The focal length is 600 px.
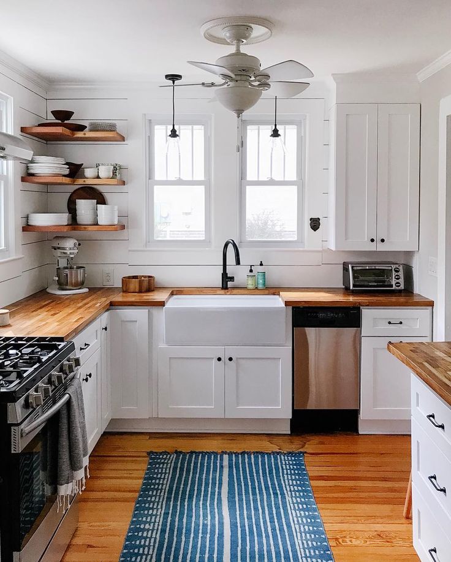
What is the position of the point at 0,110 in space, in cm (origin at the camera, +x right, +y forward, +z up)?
(-143, 378, 108)

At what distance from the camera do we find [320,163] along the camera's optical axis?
4.50 m

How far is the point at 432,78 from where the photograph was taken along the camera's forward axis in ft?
12.8

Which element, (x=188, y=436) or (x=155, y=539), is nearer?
(x=155, y=539)

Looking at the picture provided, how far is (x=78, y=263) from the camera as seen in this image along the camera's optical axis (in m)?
4.61

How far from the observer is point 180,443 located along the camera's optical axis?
3.93m

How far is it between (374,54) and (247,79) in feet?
3.92

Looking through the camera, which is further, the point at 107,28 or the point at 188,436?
the point at 188,436

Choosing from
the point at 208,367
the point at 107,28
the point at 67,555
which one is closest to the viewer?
the point at 67,555

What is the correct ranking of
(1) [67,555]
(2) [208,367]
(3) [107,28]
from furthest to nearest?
(2) [208,367] > (3) [107,28] > (1) [67,555]

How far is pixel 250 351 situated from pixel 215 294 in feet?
1.99

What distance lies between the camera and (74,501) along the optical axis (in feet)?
9.12

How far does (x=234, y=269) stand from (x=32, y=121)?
5.97 feet

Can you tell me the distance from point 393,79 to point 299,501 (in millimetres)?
2857

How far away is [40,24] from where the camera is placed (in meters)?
3.04

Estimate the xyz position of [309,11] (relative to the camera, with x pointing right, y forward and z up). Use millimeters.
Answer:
(399, 2848, 1284)

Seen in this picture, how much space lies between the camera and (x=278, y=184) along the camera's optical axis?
15.0 feet

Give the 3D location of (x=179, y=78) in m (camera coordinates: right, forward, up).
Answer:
(-0.30, 3.82, 1.30)

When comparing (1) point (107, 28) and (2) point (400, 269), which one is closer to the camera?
(1) point (107, 28)

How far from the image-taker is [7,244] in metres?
3.88

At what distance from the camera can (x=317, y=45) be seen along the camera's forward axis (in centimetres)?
344

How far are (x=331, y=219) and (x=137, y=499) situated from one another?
2344 mm

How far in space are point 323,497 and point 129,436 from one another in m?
1.48
